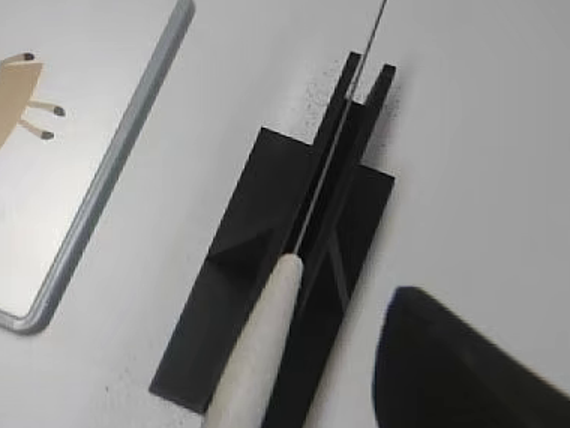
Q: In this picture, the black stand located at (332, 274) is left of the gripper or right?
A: Right
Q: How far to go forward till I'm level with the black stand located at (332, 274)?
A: 17.1 cm
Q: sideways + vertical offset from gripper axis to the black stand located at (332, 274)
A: 6.8 cm right, 8.5 cm down
